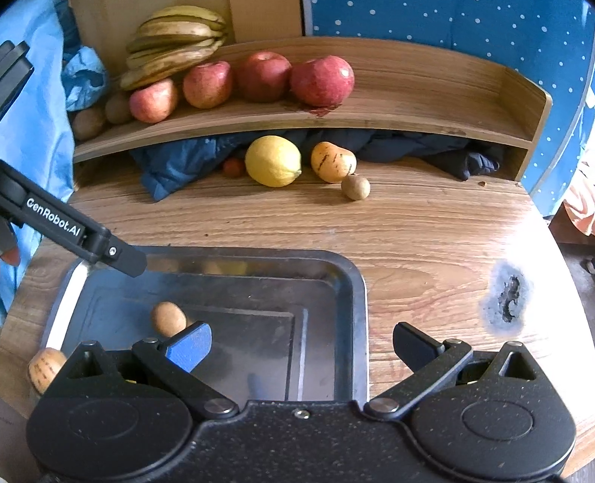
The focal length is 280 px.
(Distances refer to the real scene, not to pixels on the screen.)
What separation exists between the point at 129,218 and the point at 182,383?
0.299 meters

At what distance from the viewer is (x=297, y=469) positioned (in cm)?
3.7

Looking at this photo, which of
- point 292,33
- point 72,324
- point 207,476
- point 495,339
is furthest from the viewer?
point 292,33

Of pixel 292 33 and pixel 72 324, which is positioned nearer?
pixel 72 324

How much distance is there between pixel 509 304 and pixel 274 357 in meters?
0.208

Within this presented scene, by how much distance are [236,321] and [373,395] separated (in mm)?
117

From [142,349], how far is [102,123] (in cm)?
40.0

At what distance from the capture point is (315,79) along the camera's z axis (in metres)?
0.251

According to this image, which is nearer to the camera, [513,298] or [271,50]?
[513,298]

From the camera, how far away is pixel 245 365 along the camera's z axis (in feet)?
0.610

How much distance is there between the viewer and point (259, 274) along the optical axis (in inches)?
9.17

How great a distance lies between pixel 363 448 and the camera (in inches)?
1.62

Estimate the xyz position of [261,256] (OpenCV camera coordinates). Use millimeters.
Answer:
(-30, 12, 230)

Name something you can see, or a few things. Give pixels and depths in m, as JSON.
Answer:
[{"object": "small brown fruit", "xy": [355, 187], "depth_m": 0.269}, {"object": "dark blue cloth", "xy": [178, 167], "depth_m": 0.306}, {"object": "striped orange fruit", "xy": [332, 162], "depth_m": 0.271}, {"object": "lemon", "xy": [273, 160], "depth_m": 0.271}, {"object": "wooden table", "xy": [412, 230], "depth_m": 0.254}, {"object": "small red fruit", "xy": [233, 168], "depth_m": 0.314}]

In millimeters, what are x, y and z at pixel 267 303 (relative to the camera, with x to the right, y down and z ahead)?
(-24, 49, 217)

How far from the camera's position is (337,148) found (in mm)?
275

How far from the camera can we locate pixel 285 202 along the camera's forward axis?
29.0 cm

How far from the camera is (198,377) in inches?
7.11
